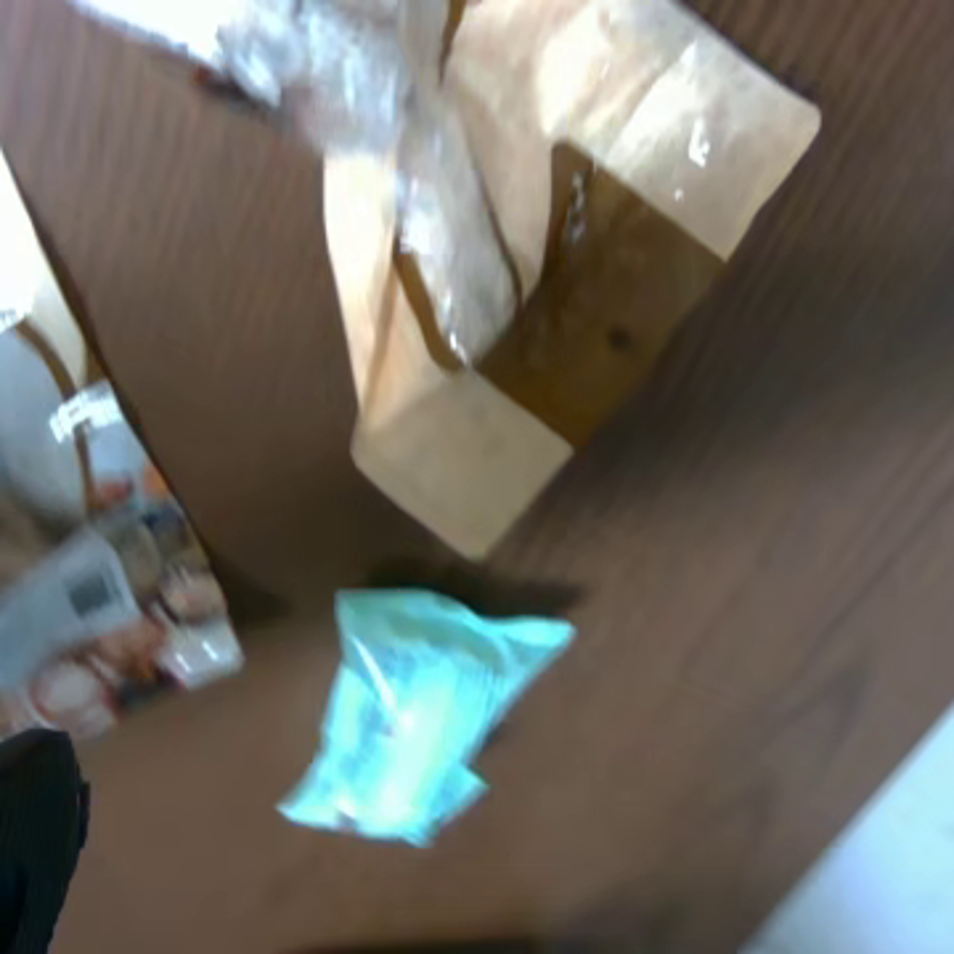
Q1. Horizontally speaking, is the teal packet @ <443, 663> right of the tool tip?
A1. no

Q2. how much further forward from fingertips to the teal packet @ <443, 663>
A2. 17.2 cm

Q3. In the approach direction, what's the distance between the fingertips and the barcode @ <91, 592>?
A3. 15.5 cm

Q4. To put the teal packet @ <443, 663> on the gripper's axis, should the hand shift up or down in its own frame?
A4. down

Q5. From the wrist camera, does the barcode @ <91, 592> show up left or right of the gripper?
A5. left

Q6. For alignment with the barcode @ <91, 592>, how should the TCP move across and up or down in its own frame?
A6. left 12.4 cm, down 7.9 cm

